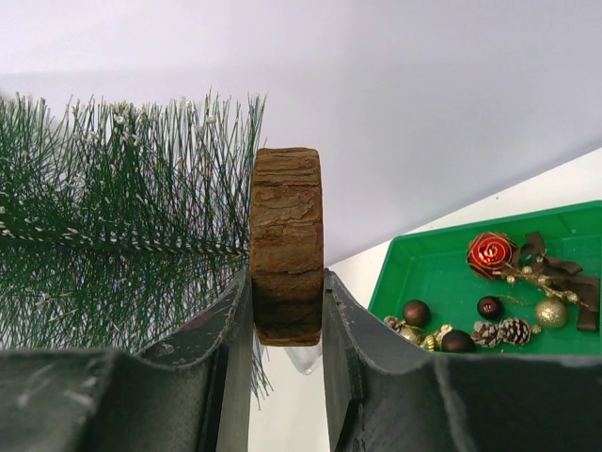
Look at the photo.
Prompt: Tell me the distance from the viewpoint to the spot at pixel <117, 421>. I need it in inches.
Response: 1.3 inches

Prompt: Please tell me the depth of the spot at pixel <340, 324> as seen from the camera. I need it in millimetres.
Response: 92 millimetres

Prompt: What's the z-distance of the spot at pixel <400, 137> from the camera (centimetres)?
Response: 68.7 centimetres

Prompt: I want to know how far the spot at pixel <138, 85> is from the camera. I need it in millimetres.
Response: 732 millimetres

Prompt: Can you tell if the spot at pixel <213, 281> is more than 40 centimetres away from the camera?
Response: No

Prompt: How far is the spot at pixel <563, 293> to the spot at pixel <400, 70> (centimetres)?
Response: 40.9 centimetres

